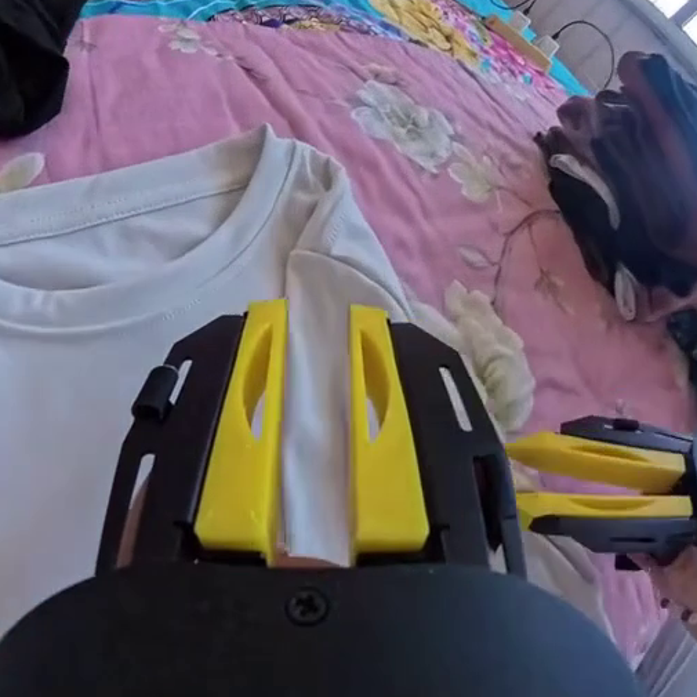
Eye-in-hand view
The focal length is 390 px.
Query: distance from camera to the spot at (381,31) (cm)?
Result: 40.7 centimetres
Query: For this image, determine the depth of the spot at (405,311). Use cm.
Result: 26.1 centimetres
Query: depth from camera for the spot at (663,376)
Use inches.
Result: 17.6 inches
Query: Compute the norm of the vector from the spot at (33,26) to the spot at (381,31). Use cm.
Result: 42.2 centimetres
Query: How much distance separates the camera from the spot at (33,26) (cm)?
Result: 15.4 centimetres
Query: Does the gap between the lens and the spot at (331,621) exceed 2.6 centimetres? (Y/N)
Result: Y
